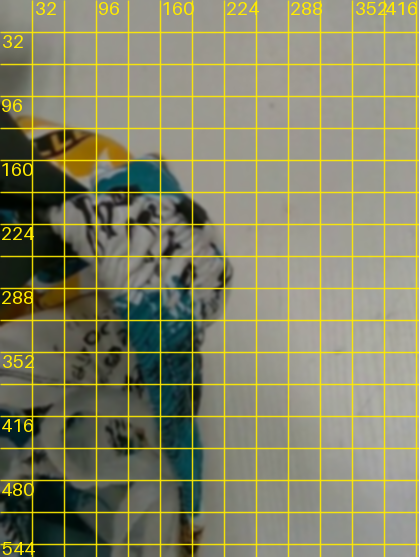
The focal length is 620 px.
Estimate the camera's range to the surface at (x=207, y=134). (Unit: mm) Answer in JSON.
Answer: {"estimate_mm": 343}
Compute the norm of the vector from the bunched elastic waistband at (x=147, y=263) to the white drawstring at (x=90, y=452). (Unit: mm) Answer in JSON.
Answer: {"estimate_mm": 85}
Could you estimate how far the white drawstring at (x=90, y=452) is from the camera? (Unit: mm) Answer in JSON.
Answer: {"estimate_mm": 184}
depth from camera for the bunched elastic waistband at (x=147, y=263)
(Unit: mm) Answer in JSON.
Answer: {"estimate_mm": 124}
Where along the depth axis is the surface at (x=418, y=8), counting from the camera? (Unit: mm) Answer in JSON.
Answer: {"estimate_mm": 335}
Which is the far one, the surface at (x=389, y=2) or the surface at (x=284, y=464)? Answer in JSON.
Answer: {"estimate": "surface at (x=389, y=2)"}
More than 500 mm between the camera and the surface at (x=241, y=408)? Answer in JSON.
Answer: {"estimate": false}
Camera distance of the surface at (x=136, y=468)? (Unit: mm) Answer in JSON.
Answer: {"estimate_mm": 184}
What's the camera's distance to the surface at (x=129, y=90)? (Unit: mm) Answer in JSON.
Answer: {"estimate_mm": 369}
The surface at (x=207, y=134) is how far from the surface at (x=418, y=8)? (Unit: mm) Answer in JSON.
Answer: {"estimate_mm": 131}
